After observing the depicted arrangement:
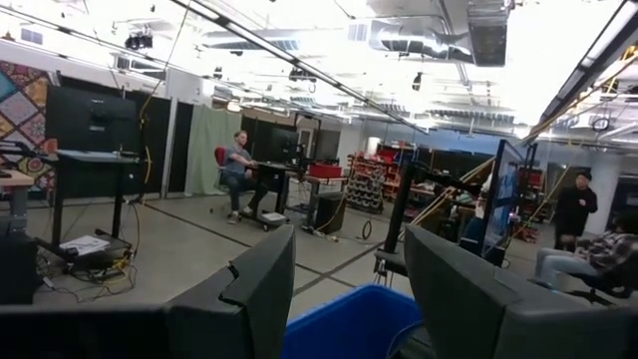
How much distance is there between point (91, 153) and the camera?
109.72 inches

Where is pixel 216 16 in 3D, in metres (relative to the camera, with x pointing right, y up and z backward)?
(-0.938, 1.482, -2.859)

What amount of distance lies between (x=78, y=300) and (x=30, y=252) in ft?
1.596

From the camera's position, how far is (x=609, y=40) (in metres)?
2.123

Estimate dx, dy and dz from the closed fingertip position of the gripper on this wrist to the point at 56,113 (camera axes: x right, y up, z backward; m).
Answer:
(-2.155, 0.579, -2.467)

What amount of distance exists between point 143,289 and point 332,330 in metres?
2.491

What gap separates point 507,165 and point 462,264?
1319mm

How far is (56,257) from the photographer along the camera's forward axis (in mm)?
2834

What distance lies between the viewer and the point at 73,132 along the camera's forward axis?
268.0 centimetres

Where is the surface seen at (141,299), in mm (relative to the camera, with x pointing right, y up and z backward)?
(-1400, -907, -2477)

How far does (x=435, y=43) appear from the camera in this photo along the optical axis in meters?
3.639

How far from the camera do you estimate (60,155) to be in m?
2.666

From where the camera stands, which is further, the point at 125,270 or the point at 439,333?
the point at 125,270

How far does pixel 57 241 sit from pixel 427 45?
420.8 cm

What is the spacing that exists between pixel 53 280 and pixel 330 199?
3.390 meters

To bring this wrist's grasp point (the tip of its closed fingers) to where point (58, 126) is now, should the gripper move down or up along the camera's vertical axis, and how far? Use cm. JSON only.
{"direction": "up", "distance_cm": 47.7}

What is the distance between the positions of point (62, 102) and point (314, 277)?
2767 mm

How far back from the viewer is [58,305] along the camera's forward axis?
7.291 feet

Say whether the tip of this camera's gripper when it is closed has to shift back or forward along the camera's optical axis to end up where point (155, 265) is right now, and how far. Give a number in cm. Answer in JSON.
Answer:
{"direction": "forward", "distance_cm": 296.9}

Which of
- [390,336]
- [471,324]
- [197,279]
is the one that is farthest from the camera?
[197,279]

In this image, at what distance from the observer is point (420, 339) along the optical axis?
47.6cm

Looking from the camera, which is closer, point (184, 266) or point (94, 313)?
point (94, 313)

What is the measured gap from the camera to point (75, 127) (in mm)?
2688

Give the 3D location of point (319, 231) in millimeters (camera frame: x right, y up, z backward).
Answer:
(-37, -761, -4998)

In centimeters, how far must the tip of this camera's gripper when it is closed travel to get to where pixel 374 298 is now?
79.9

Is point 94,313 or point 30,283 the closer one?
point 94,313

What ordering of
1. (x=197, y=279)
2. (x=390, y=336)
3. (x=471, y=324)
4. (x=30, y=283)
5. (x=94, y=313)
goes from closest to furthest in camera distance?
(x=94, y=313) → (x=471, y=324) → (x=390, y=336) → (x=30, y=283) → (x=197, y=279)
